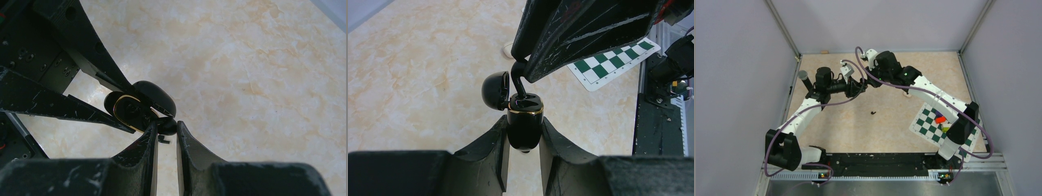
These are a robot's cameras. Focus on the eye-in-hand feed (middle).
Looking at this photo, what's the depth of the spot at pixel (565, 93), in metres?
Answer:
roughly 0.433 metres
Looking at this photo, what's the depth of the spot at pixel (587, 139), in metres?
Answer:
roughly 0.390 metres
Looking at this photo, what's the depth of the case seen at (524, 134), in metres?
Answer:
roughly 0.104 metres
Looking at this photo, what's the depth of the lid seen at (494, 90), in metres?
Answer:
roughly 0.110 metres
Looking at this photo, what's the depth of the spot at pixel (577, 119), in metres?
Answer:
roughly 0.407 metres
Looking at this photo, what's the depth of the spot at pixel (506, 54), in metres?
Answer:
roughly 0.453 metres
